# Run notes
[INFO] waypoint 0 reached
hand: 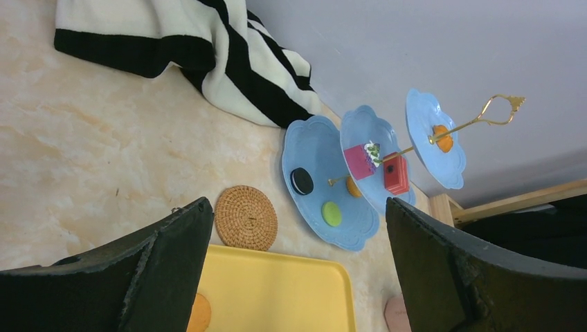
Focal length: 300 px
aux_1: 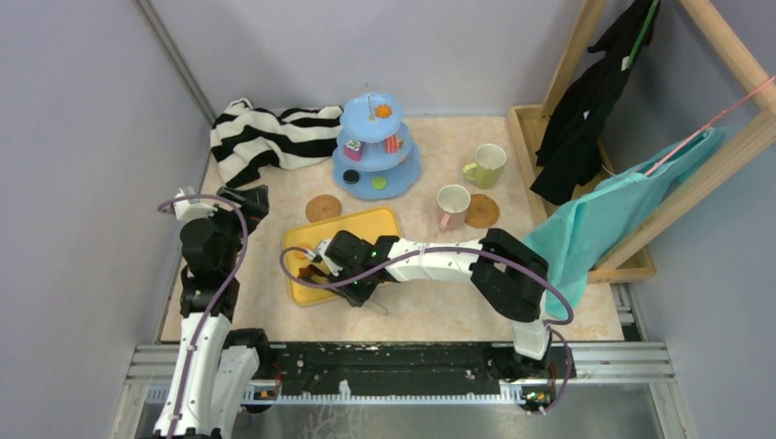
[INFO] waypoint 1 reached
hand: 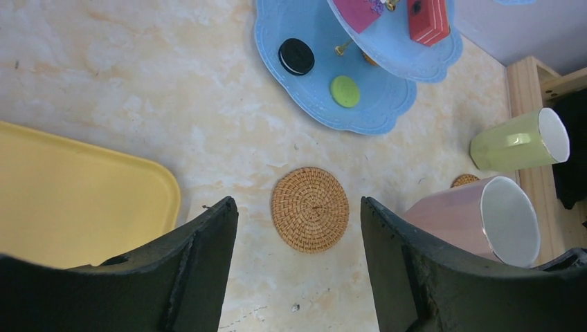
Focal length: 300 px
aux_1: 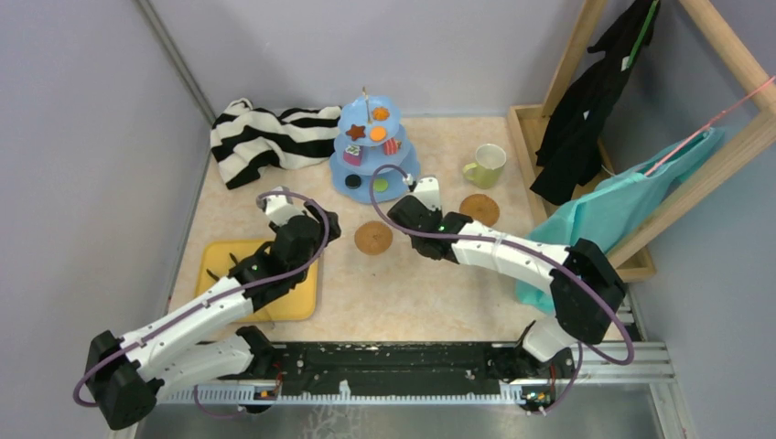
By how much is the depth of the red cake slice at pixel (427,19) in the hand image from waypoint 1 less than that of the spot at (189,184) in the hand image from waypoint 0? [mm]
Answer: 49 mm.
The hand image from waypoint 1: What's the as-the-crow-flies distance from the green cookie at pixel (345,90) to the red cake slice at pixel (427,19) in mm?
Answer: About 123 mm.
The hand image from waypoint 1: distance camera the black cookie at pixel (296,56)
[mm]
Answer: About 368 mm.
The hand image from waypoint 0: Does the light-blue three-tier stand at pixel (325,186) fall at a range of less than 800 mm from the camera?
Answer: Yes.
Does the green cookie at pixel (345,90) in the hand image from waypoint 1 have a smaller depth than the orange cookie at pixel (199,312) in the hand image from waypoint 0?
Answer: No.
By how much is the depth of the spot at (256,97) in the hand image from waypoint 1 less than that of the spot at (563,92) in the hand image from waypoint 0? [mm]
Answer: 260 mm.
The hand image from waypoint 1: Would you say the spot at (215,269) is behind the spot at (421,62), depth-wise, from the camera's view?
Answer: No.
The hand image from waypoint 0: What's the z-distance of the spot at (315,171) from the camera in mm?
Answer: About 545 mm.
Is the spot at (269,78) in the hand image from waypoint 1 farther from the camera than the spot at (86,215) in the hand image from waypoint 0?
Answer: Yes.
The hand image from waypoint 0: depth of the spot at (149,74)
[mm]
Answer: About 360 mm.
